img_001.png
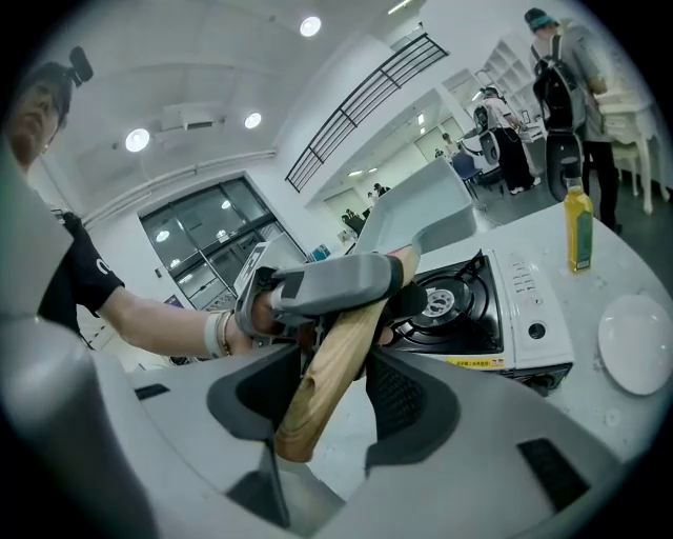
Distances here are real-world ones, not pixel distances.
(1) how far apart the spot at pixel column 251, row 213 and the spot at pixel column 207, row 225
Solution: Approximately 4.7 ft.
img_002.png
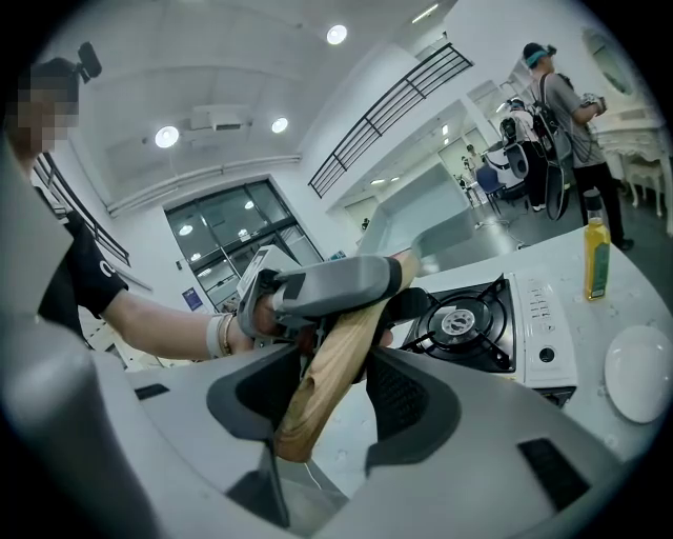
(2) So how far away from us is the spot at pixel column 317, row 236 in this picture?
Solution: I'd say 17.5 ft.
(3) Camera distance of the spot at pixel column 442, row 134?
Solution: It's about 12.1 ft away.
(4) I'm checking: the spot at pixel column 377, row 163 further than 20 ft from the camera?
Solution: No.
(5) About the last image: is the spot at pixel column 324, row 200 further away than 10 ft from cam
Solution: Yes.
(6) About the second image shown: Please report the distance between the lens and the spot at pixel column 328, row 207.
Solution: It's roughly 18.8 ft from the lens.
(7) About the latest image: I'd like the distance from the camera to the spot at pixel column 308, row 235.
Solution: Somewhere near 17.4 ft.
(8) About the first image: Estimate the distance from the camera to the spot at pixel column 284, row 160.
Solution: About 16.9 ft.
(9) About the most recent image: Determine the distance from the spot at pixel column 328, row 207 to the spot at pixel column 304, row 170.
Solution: roughly 6.1 ft
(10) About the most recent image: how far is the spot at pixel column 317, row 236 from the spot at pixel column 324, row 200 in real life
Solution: Around 5.0 ft.
